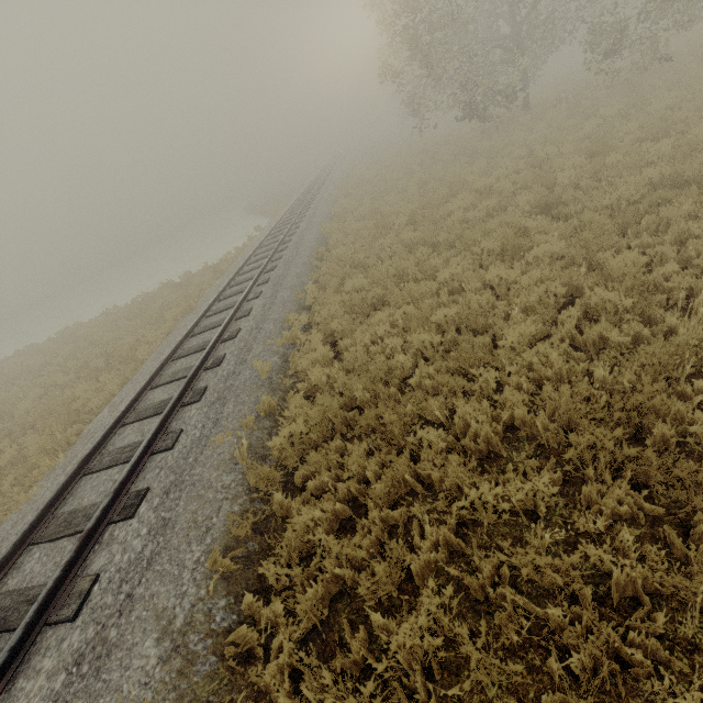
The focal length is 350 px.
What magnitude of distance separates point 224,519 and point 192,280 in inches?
681

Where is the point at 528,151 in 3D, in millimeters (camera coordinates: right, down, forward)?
(7105, -8029, 14078)

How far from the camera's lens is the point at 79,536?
4.73 m

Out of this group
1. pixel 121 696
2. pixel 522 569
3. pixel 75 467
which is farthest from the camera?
pixel 75 467

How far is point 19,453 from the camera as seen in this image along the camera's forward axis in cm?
977

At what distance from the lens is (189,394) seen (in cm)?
730

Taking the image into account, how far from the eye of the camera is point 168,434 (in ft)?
20.8

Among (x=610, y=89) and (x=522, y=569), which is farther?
(x=610, y=89)

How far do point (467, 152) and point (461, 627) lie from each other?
2076cm

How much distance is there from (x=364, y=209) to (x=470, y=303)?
35.8 ft

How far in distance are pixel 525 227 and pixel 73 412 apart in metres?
12.9

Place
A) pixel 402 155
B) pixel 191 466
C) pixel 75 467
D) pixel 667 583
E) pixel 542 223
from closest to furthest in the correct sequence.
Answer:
pixel 667 583, pixel 191 466, pixel 75 467, pixel 542 223, pixel 402 155

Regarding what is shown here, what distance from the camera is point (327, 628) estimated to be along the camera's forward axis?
3531 millimetres

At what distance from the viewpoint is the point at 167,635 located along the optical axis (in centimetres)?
356

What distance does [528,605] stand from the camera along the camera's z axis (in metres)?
2.96

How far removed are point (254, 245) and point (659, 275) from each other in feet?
61.2

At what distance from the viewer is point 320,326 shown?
26.3 ft

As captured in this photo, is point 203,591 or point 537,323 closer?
point 203,591

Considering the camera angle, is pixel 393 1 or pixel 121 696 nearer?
pixel 121 696

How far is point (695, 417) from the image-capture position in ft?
11.0

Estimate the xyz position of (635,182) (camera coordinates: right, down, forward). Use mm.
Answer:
(5812, -3452, 7195)

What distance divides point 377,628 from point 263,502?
2.26 m
